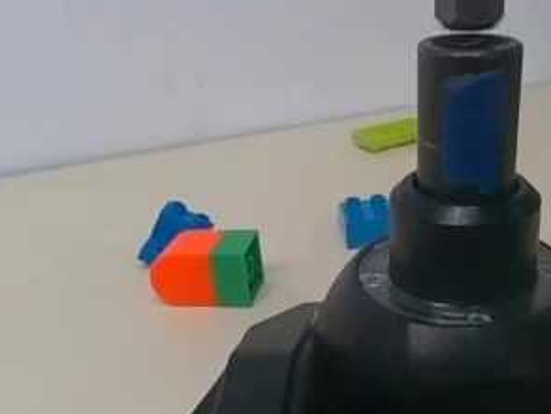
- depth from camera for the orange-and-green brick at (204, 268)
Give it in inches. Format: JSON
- {"estimate_in": 14.9}
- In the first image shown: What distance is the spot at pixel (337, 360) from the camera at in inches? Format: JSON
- {"estimate_in": 3.1}
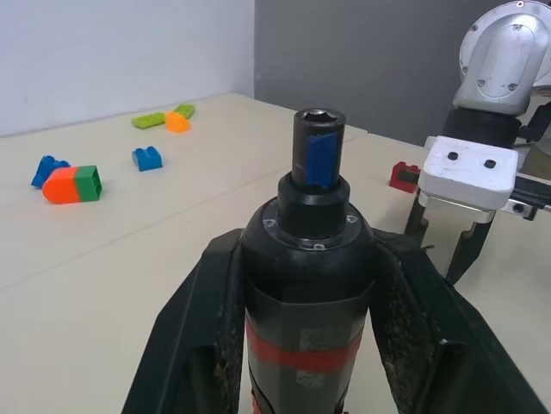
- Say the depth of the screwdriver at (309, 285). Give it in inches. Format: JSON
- {"estimate_in": 2.8}
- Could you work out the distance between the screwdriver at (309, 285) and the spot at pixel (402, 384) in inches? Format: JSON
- {"estimate_in": 1.1}
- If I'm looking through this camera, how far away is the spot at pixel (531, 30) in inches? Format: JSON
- {"estimate_in": 8.1}
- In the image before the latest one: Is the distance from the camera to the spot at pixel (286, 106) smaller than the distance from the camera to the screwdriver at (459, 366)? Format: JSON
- {"estimate": false}
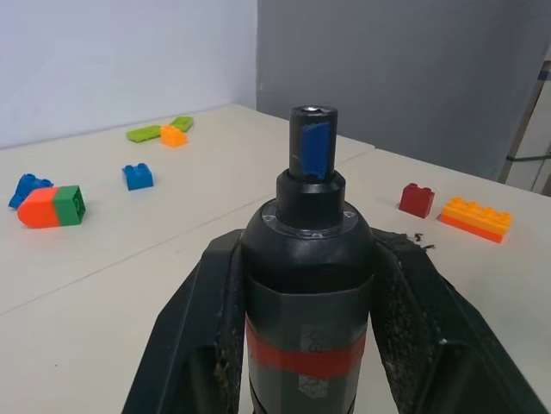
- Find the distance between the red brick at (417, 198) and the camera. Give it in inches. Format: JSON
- {"estimate_in": 14.8}
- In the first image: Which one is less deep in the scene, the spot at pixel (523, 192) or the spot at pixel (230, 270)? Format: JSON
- {"estimate": "spot at pixel (523, 192)"}
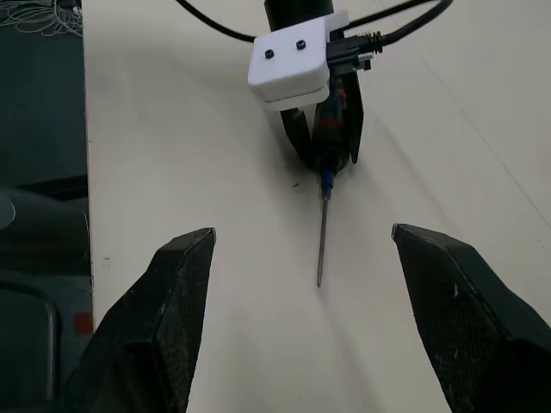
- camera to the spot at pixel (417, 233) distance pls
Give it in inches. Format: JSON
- {"estimate_in": 3.6}
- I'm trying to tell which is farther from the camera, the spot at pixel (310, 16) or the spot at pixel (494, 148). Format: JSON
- {"estimate": "spot at pixel (494, 148)"}
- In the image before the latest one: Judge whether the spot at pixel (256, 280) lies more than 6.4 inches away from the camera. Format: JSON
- {"estimate": false}
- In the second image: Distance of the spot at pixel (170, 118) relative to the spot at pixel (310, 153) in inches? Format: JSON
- {"estimate_in": 22.0}
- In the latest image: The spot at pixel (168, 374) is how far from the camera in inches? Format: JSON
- {"estimate_in": 2.4}
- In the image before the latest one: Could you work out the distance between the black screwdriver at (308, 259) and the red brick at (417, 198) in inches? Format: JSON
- {"estimate_in": 13.4}
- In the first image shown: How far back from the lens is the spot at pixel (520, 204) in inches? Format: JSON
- {"estimate_in": 2.9}
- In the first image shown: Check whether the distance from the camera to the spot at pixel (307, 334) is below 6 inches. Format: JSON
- {"estimate": true}
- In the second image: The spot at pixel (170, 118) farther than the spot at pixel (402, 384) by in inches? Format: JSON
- {"estimate_in": 19.9}
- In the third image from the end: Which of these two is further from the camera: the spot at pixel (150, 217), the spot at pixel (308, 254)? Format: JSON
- {"estimate": "spot at pixel (150, 217)"}
